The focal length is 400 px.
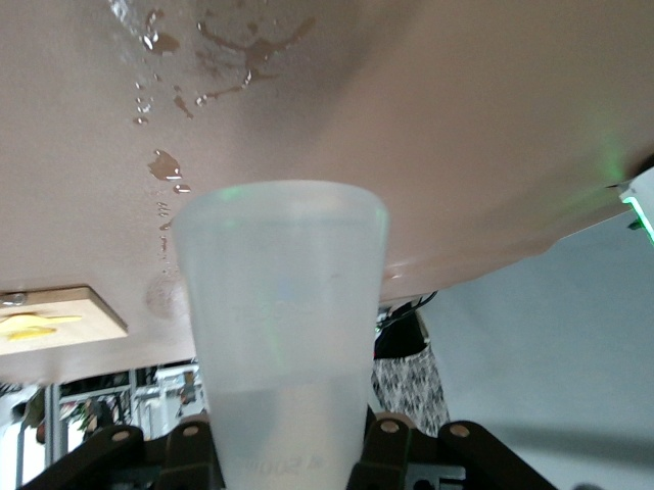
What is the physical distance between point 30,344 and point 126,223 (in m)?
0.490

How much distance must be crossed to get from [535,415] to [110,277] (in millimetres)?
1729

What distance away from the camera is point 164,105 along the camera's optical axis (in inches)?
8.14

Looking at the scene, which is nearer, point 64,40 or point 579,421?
point 64,40

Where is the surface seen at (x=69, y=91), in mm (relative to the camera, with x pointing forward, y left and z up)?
(185, 123, 74)

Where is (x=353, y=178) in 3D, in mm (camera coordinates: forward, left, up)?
(334, -20, 58)

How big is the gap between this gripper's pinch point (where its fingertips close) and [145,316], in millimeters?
646

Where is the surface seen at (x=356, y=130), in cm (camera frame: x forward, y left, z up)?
(26.5, -1.8, 7.8)

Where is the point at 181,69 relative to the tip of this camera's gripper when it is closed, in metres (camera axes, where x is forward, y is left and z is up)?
(0.022, 0.059, 0.143)

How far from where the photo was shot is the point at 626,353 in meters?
1.260

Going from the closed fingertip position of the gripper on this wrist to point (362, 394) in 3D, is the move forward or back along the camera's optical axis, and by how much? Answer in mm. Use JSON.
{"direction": "back", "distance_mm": 39}

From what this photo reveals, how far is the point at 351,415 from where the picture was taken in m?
0.120

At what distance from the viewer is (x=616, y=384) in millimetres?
1299

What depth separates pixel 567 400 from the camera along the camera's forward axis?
4.826ft

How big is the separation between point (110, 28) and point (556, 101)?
0.278 metres

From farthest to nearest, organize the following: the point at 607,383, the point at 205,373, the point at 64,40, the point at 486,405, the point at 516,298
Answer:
the point at 486,405
the point at 516,298
the point at 607,383
the point at 64,40
the point at 205,373

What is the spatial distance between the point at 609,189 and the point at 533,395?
1.374m

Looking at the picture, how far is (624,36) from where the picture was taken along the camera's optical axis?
0.226 metres

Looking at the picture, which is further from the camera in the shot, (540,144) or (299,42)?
(540,144)

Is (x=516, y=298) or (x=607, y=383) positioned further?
(x=516, y=298)

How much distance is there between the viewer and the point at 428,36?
197mm

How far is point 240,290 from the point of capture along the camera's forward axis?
0.110m

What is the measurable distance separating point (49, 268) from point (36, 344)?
14.36 inches

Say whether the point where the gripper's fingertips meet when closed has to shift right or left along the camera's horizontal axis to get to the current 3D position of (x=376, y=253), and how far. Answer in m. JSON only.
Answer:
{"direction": "right", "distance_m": 0.027}

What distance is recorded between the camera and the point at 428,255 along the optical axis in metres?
0.691

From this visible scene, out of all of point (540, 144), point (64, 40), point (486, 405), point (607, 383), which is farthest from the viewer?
point (486, 405)

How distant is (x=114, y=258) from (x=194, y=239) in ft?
1.134
